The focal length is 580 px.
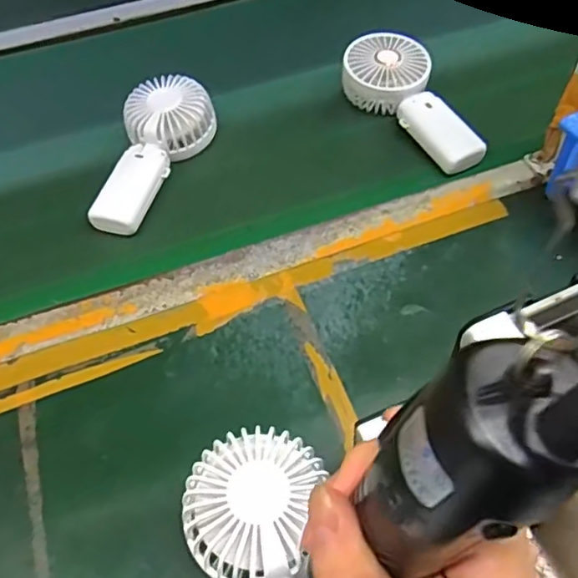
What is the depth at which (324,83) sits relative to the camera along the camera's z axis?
0.64m

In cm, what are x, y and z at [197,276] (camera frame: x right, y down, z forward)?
(-7.7, -1.0, 48.8)

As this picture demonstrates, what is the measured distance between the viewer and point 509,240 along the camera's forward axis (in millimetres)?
492

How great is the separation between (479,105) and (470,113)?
14mm

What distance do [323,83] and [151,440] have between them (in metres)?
0.42

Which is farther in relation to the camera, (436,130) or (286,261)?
(436,130)

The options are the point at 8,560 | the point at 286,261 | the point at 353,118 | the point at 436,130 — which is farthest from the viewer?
the point at 353,118

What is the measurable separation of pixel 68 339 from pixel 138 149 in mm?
200

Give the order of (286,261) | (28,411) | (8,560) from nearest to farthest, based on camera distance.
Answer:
(8,560) < (28,411) < (286,261)

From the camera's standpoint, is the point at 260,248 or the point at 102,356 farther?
the point at 260,248

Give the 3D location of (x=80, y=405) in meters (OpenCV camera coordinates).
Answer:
(-0.153, 0.085, 0.424)

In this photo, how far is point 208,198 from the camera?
21.91 inches

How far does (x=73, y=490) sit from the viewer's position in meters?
0.39

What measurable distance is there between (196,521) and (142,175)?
1.076 ft

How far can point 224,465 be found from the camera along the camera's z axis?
332mm

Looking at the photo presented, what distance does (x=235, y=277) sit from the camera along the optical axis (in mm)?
485

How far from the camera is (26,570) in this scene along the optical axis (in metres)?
0.36

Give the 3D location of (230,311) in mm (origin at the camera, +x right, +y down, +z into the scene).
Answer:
(-47, 18, 464)

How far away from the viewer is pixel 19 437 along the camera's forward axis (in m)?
0.41

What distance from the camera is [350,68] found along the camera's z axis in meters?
0.59

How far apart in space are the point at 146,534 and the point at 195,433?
0.07 metres

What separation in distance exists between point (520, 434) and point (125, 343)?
37.8 centimetres

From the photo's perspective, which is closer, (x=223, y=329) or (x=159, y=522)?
(x=159, y=522)
